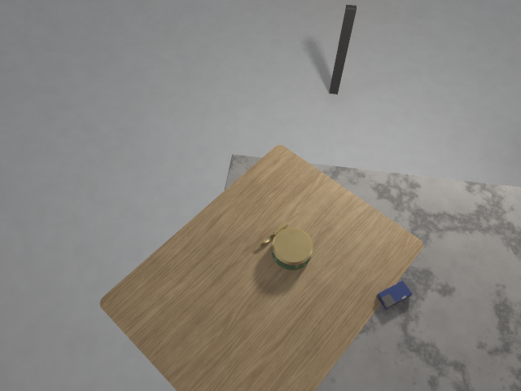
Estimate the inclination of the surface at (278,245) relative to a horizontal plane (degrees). 1
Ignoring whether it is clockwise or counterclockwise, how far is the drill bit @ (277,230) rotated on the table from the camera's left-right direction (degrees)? 43
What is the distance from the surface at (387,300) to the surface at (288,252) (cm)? 21.3
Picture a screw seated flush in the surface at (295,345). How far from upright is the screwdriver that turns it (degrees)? 0
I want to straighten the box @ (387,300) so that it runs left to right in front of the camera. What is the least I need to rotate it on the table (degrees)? 27
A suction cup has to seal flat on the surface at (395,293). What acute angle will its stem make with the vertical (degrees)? 0
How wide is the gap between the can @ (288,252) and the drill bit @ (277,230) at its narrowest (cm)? 0.6
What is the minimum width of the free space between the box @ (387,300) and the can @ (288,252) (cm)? 14.9
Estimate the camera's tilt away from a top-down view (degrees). 33
